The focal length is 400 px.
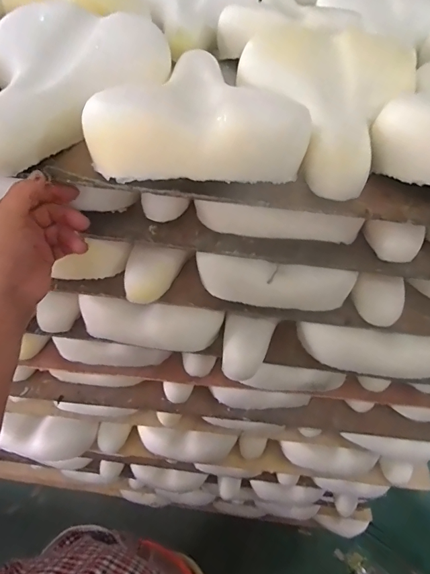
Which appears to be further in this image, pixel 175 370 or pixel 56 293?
pixel 175 370

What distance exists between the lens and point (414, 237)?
0.410 meters

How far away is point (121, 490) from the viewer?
1083 millimetres

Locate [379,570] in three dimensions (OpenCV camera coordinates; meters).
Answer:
(0.152, 0.262, 0.368)

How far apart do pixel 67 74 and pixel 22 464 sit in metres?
0.997

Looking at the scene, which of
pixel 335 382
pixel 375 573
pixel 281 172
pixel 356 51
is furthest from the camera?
pixel 335 382

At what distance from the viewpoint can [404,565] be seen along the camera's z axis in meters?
1.258

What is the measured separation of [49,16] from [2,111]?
15.6cm

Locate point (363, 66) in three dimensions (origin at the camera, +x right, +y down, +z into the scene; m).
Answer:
(0.156, -0.232, 0.419)

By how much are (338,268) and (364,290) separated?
0.065 meters

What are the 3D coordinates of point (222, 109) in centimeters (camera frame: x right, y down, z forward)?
(0.6, -13.9, 31.4)

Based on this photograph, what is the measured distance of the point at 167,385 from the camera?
64.3cm

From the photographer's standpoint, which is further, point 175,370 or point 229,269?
point 175,370

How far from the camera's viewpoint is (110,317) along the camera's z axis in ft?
1.643

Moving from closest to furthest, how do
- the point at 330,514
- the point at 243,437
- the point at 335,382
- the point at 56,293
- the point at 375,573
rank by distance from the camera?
the point at 375,573 → the point at 56,293 → the point at 335,382 → the point at 243,437 → the point at 330,514

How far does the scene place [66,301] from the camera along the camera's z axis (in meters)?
0.522

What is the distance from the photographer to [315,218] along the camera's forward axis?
1.346 ft

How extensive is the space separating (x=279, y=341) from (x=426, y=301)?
192mm

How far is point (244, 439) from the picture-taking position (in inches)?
29.40

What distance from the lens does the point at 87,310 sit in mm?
512

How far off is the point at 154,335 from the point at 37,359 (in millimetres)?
232

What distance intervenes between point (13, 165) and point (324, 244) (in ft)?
1.024

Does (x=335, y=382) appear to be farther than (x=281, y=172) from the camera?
Yes
